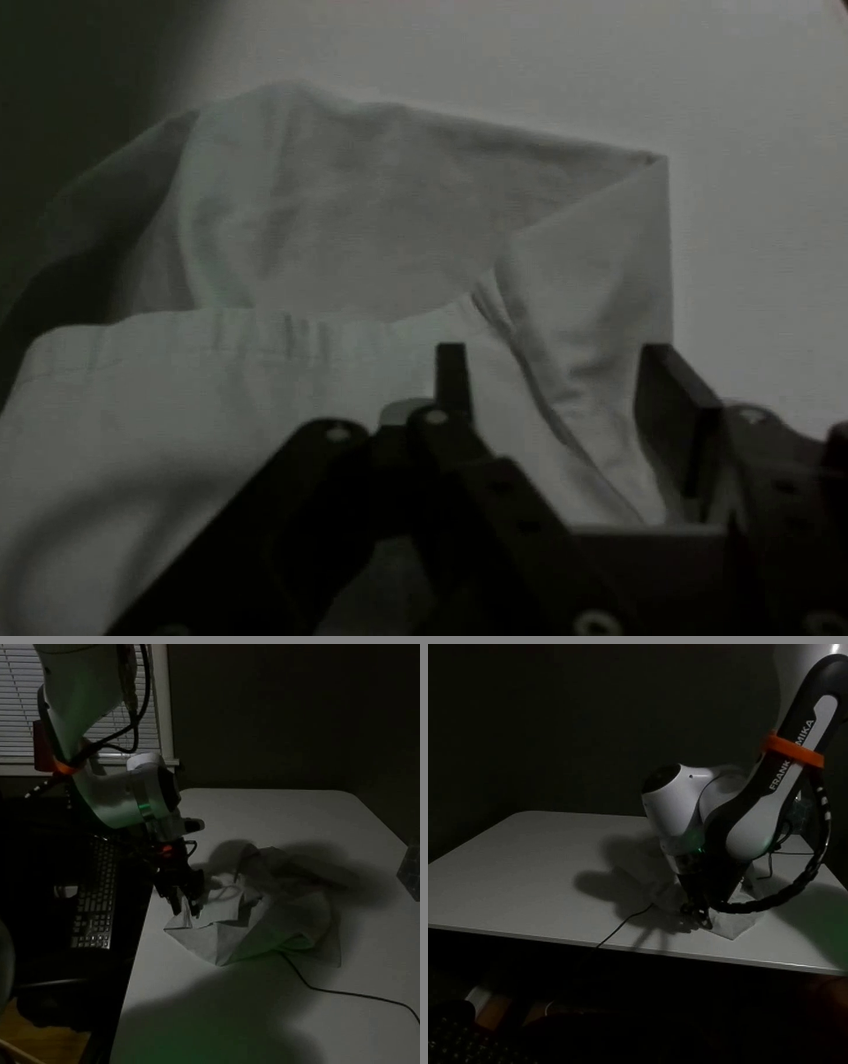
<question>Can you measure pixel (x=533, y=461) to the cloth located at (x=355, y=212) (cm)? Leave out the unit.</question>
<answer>8.7</answer>
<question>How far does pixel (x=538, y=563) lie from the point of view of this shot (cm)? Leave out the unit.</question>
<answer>7.8</answer>
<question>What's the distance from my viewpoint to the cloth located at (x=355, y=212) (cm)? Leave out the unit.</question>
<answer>18.8</answer>
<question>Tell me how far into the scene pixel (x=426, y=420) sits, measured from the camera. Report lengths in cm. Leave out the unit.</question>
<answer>12.4</answer>
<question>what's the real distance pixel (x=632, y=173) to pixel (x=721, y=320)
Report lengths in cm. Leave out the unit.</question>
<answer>4.4</answer>
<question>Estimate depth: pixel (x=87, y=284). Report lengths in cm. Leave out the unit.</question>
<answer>23.5</answer>
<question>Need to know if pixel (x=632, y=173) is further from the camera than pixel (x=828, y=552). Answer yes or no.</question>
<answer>yes</answer>
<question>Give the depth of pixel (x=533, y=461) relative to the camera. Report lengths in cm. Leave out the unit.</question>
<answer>15.1</answer>
